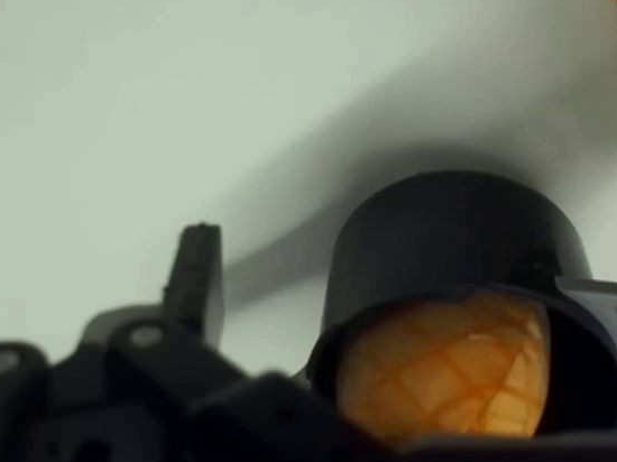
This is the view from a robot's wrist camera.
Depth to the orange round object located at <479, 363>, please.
0.295 m from the camera.
